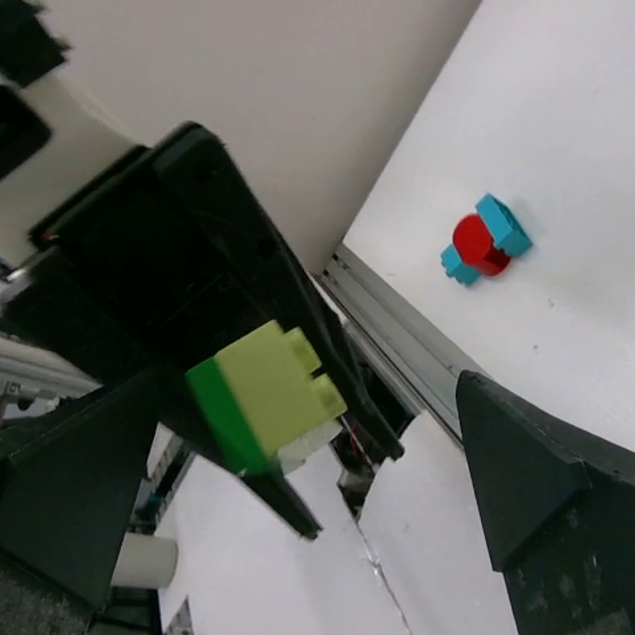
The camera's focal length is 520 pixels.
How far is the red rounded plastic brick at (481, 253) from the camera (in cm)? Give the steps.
True size ≈ 6.8 cm
Endpoints: (458, 221), (497, 274)
Size in the image = √((497 - 458)² + (274 - 221)²) = 66 px
Depth = focal length · true size / size in the image = 520 · 6.8 / 66 = 53.6 cm
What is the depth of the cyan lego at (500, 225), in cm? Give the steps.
True size ≈ 6.8 cm
Endpoints: (482, 198), (520, 254)
Size in the image = √((520 - 482)² + (254 - 198)²) = 68 px
Depth = focal length · true size / size in the image = 520 · 6.8 / 68 = 52.0 cm
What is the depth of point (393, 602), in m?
0.476
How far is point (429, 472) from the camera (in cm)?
48.7
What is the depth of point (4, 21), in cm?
12.8
